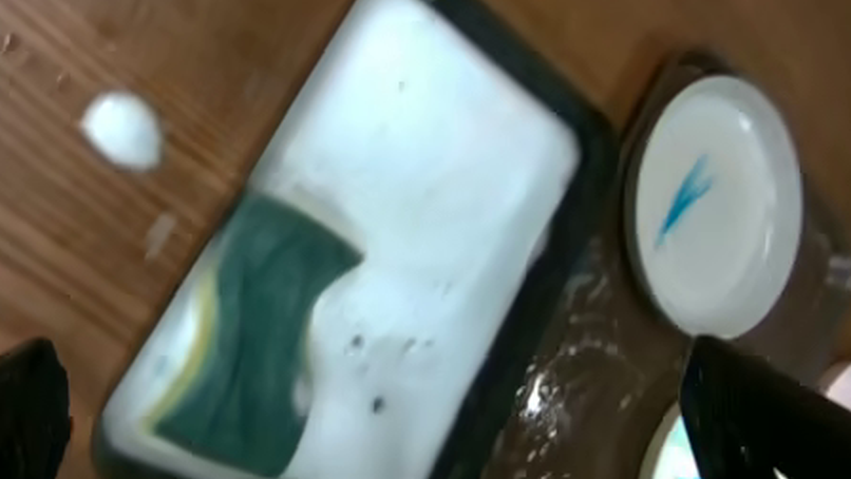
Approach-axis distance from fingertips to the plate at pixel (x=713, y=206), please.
About 12.5 inches.
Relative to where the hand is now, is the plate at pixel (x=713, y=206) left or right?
Right.
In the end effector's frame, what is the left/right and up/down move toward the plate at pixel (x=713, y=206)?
9.7 inches to the right, 6.4 inches down.
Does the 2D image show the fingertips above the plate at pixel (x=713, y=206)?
No.
